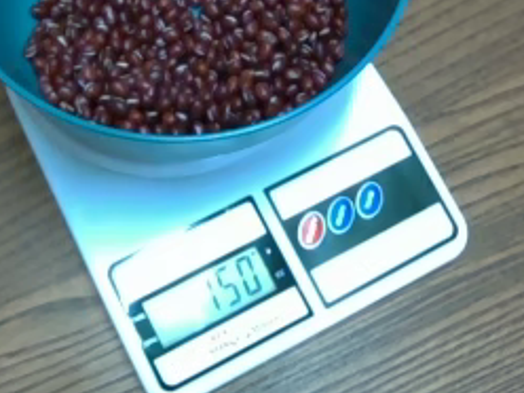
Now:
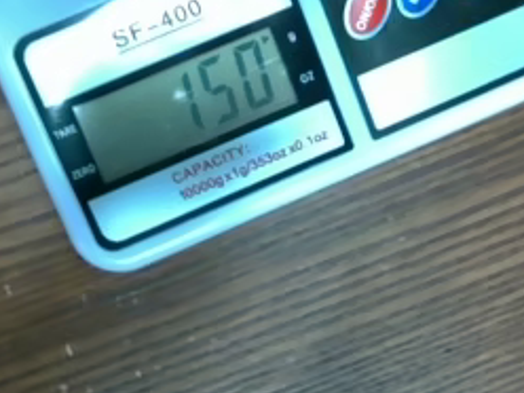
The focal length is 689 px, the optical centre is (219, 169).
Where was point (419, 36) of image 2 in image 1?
[344, 244]
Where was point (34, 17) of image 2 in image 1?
[118, 252]
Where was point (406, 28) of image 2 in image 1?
[336, 240]
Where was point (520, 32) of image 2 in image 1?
[406, 235]
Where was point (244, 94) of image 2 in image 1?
[243, 287]
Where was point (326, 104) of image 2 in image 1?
[293, 289]
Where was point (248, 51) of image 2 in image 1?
[243, 261]
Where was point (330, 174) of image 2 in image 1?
[303, 332]
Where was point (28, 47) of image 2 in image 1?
[114, 269]
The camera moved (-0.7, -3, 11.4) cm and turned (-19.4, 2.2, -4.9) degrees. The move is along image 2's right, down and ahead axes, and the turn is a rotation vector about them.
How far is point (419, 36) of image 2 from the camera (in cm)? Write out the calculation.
In image 1: (344, 244)
Lens distortion: small
With the camera's turn undone = (344, 244) rotated by (19.4, -2.2, 4.9) degrees = (322, 18)
Disparity in x = 322 − 419 = -97 px
Pixels from centre = 322 − 219 = 103 px
Depth = (focal length × move right − pixels from centre × move ahead) ÷ disparity = (689 × (-0.7) − 103 × 11.4) ÷ (-97) = (-482.3 − 1174.2) ÷ (-97) = -1656.5 ÷ (-97) = 17.1 cm
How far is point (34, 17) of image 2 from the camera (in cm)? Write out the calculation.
In image 1: (118, 252)
Lens distortion: small
With the camera's turn undone = (118, 252) rotated by (19.4, -2.2, 4.9) degrees = (92, 5)
Disparity in x = 92 − 34 = 58 px
Pixels from centre = 92 − 219 = -127 px
Depth = (focal length × move right − pixels from centre × move ahead) ÷ disparity = (689 × (-0.7) − (-127) × 11.4) ÷ 58 = (-482.3 − (-1447.8)) ÷ 58 = 965.5 ÷ 58 = 16.6 cm
